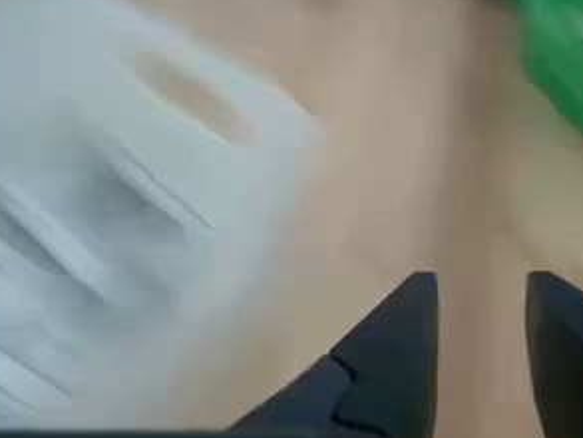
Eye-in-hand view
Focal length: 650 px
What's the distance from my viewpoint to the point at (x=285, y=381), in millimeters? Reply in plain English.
The z-distance from the camera to the point at (x=285, y=381) is 235 millimeters.
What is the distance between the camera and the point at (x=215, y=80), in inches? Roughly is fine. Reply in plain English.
Looking through the camera, the point at (x=215, y=80) is about 14 inches away.
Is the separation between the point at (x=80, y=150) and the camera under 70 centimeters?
yep
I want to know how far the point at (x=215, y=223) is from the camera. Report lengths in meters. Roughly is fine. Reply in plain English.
The range from the camera to the point at (x=215, y=223) is 0.29 meters.
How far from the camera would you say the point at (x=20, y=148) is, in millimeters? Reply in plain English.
The z-distance from the camera to the point at (x=20, y=148) is 292 millimeters.
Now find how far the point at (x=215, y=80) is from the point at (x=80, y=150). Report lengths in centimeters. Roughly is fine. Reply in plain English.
Going straight from the point at (x=80, y=150) to the point at (x=215, y=80) covers 10 centimeters.
